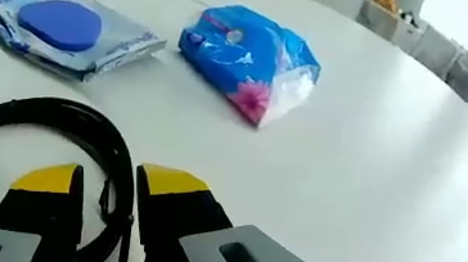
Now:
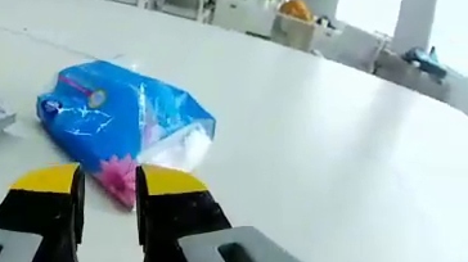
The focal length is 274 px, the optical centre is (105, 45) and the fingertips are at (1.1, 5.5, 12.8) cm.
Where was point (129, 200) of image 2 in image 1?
[257, 117]
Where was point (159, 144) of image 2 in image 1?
[286, 74]
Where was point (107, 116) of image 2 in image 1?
[245, 49]
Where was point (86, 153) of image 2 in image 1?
[225, 77]
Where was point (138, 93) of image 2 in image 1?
[272, 33]
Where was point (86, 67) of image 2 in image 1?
[226, 9]
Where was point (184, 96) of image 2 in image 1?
[302, 45]
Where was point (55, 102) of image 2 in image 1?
[199, 35]
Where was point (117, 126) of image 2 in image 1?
[253, 58]
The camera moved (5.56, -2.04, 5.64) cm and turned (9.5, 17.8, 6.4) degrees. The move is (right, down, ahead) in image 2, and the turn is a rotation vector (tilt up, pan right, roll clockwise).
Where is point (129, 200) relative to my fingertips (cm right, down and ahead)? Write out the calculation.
In image 1: (257, 117)
Lens distortion: too large to triangulate
Depth ≈ 16.8 cm
Right of the camera ≈ 1.6 cm
Down from the camera ≈ 10.8 cm
Offset = (right, down, depth) − fingertips = (1.6, 10.8, 16.8) − (1.1, 5.5, 12.8) = (0.5, 5.3, 4.0) cm
Is that point where the fingertips would close? no
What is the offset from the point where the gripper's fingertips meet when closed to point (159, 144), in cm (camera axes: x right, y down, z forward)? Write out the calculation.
In image 1: (286, 74)
Lens distortion: too large to triangulate
Depth ≈ 18.0 cm
Right of the camera ≈ 3.8 cm
Down from the camera ≈ 6.9 cm
Offset = (right, down, depth) − fingertips = (3.8, 6.9, 18.0) − (1.1, 5.5, 12.8) = (2.7, 1.4, 5.2) cm
Is that point where the fingertips would close? no
